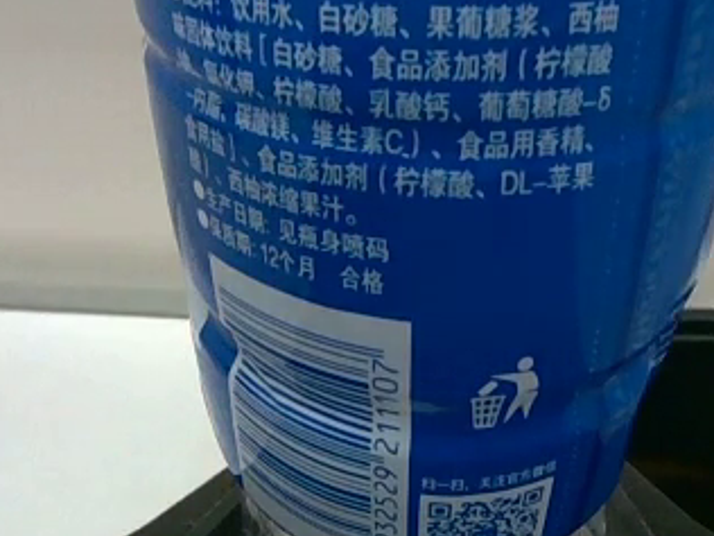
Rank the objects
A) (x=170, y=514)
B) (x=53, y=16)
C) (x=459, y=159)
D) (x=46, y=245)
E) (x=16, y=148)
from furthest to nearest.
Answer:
(x=46, y=245)
(x=16, y=148)
(x=53, y=16)
(x=170, y=514)
(x=459, y=159)

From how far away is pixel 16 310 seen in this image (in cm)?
74.7

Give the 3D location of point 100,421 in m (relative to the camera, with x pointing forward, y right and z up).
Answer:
(0.664, -0.185, -0.112)

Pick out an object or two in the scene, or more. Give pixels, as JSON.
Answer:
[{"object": "clear plastic bottle", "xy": [457, 258]}]

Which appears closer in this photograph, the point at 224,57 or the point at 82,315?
the point at 224,57

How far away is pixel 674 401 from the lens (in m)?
0.326

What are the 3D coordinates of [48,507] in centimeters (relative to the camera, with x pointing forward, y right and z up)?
(63.1, -21.2, -16.7)

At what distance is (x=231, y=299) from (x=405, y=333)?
0.018 m

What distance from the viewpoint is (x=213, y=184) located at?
0.078 m

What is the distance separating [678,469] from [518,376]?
0.311 meters

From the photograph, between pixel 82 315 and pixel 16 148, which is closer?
pixel 16 148

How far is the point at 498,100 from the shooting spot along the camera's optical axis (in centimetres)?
6.6

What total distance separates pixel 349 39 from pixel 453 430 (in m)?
0.036

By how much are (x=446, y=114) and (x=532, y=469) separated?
38 millimetres

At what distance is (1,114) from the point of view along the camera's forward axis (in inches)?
23.39

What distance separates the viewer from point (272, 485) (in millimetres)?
96

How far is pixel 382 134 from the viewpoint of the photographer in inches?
2.67

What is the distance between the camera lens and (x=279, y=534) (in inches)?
4.22
